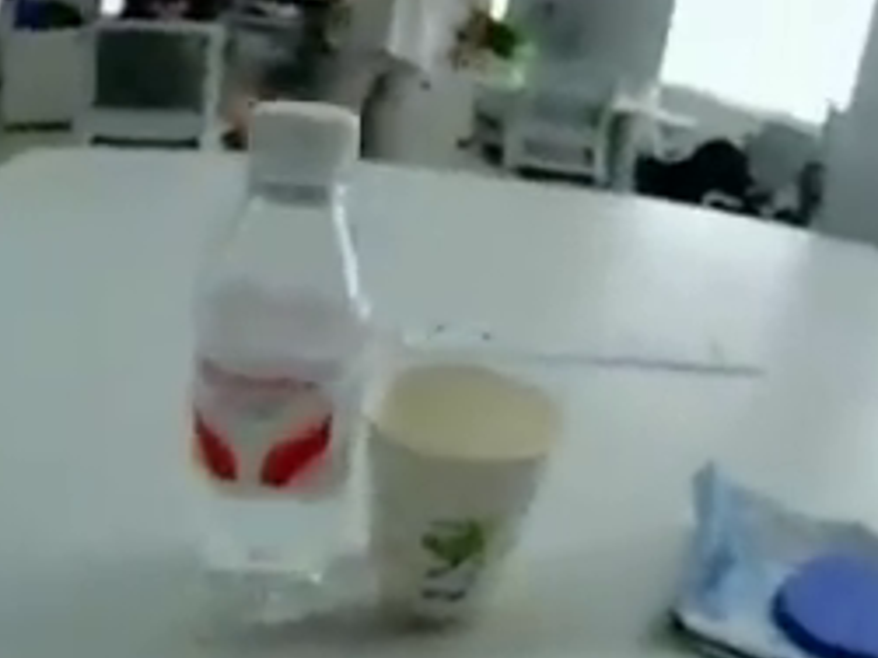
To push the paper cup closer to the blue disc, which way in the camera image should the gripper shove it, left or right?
right
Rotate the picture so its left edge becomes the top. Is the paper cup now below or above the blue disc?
above
